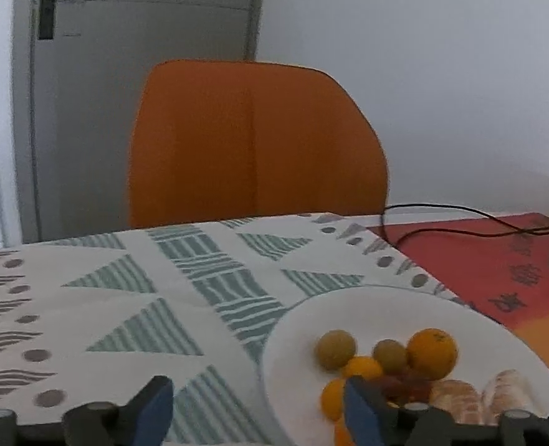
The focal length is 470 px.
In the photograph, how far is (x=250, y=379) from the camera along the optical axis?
0.944 ft

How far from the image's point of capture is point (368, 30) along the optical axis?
1.191 m

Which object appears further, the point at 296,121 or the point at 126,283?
the point at 296,121

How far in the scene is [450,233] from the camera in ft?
1.957

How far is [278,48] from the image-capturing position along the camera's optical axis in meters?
1.588

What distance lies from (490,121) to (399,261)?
0.620 metres

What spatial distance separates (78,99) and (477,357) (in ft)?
4.910

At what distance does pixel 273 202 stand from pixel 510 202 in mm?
492

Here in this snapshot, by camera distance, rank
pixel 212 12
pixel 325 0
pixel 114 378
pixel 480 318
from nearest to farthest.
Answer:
1. pixel 114 378
2. pixel 480 318
3. pixel 325 0
4. pixel 212 12

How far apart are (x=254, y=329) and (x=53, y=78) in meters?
1.385

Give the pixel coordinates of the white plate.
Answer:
(308, 334)

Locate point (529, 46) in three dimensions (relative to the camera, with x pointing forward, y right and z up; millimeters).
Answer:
(783, 505, 366)

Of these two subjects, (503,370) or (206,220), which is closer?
(503,370)

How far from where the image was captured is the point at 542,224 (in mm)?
709

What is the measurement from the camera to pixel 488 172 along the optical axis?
92.1 cm

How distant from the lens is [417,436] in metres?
0.083

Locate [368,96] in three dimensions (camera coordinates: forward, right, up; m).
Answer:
(1.230, 0.256, 0.351)

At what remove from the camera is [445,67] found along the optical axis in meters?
0.987
